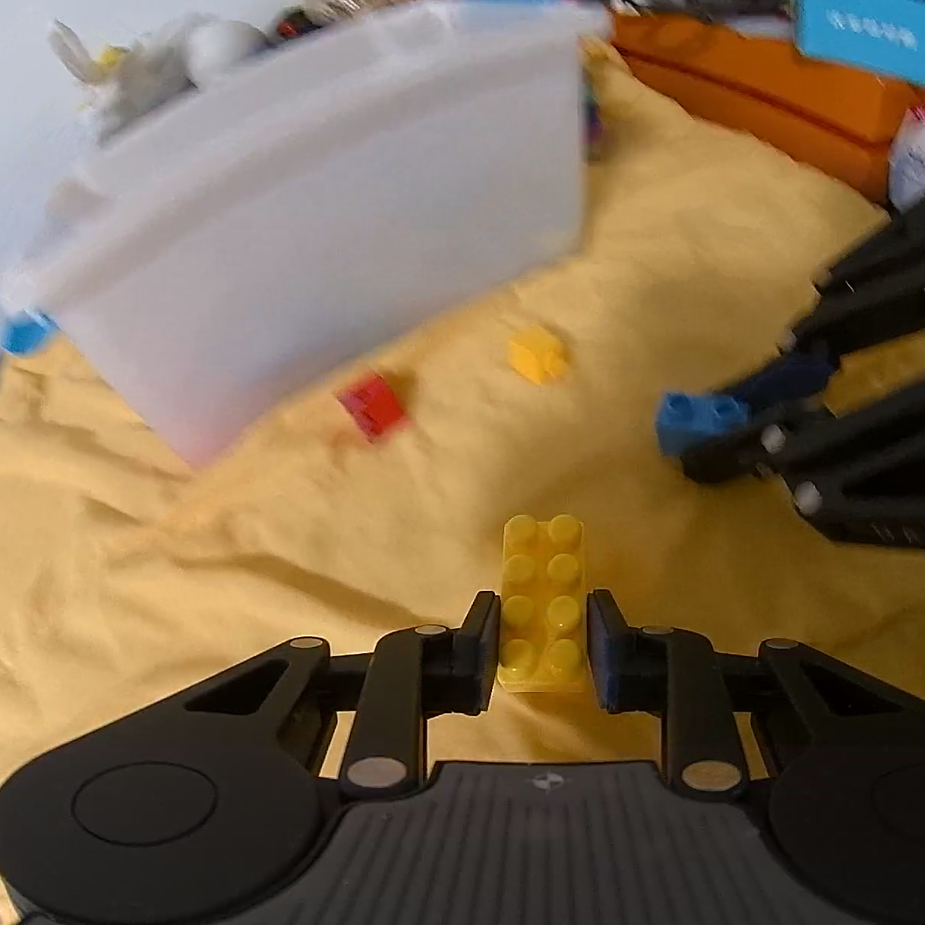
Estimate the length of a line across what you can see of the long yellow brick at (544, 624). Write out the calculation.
Physical span ≈ 4.7 cm
Opposite edges: (544, 519), (544, 693)
Span in pixels = 693 - 519 = 174 px
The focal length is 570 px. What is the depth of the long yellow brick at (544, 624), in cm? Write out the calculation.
Distance = focal length * physical span / span in pixels = 570 * 4.7 / 174 = 15.4 cm
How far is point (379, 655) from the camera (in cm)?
9.0
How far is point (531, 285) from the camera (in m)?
0.262
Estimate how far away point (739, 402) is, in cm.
18.2
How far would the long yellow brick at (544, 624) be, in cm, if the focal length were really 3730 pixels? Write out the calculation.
Distance = focal length * physical span / span in pixels = 3730 * 4.7 / 174 = 100.8 cm
